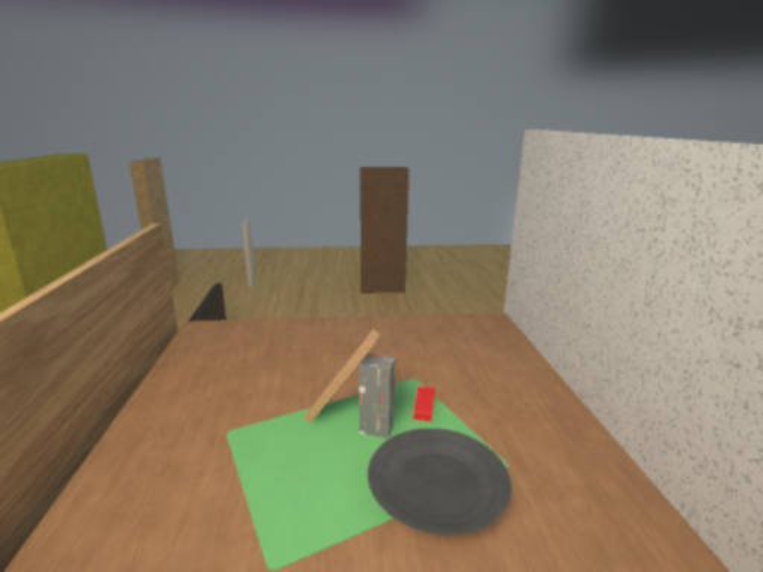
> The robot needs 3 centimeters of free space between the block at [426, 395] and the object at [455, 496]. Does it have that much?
Yep.
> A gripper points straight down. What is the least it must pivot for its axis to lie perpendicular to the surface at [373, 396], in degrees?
90
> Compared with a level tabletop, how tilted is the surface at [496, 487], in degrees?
22
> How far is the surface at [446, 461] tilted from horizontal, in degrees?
2
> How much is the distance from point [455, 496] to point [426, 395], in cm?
26
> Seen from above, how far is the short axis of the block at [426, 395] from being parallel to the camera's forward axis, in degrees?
80
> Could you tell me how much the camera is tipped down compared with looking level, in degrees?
21
